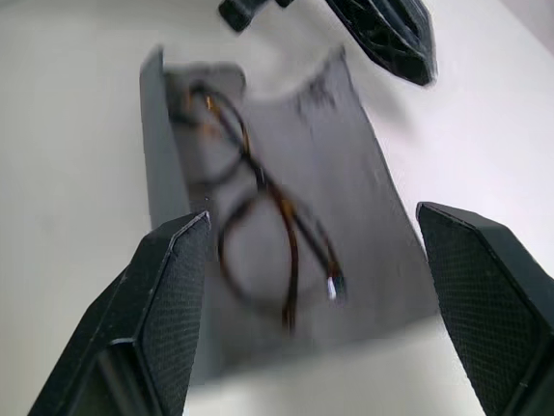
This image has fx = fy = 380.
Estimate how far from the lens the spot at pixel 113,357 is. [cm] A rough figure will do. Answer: 6
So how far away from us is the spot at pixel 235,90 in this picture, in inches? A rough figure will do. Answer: 9
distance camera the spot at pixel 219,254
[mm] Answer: 179
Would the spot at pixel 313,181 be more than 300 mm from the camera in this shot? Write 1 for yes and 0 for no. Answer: 0
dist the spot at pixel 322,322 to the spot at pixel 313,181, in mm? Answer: 77
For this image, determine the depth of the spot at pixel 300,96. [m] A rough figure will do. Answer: 0.24
